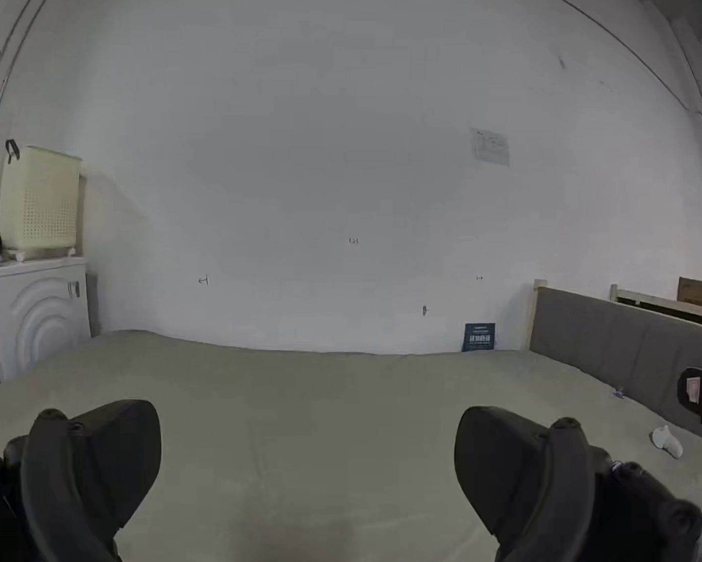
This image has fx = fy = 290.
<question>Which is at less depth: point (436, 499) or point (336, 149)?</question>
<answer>point (436, 499)</answer>
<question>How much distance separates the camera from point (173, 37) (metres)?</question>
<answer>0.965 m</answer>
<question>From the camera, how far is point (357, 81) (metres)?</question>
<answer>1.132 m</answer>
